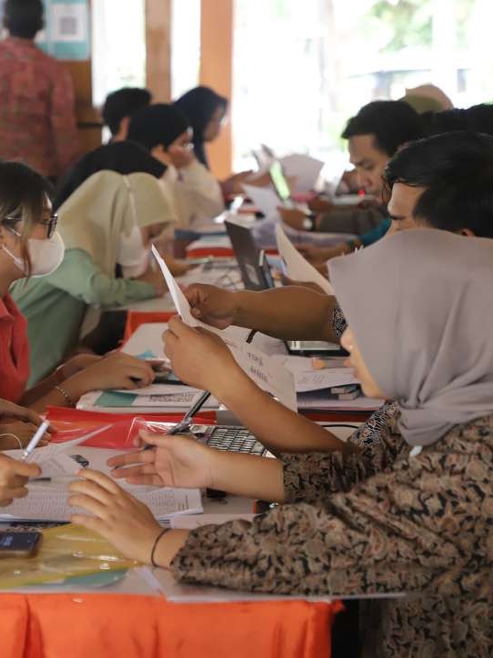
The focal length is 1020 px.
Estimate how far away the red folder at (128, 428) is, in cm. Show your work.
Endpoints: (47, 417), (214, 420)
True size: about 32.6 cm
Apparent size = sqrt((214 - 47)^2 + (420 - 417)^2) = 167 px
Distance from the camera = focal length * true size / apparent size = 1020 * 32.6 / 167 = 199.1 cm
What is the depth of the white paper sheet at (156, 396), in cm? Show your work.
Endpoints: (78, 401), (216, 399)
True size: about 29.1 cm
Apparent size = sqrt((216 - 78)^2 + (401 - 399)^2) = 138 px
Distance from the camera = focal length * true size / apparent size = 1020 * 29.1 / 138 = 215.1 cm
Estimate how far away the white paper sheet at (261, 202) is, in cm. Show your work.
Endpoints: (246, 184), (276, 218)
True size: about 21.6 cm
Apparent size = sqrt((276 - 246)^2 + (218 - 184)^2) = 45 px
Distance from the camera = focal length * true size / apparent size = 1020 * 21.6 / 45 = 489.6 cm
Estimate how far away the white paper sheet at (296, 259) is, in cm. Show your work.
Endpoints: (275, 225), (333, 293)
True size: about 24.4 cm
Apparent size = sqrt((333 - 275)^2 + (293 - 225)^2) = 89 px
Distance from the camera = focal length * true size / apparent size = 1020 * 24.4 / 89 = 279.6 cm
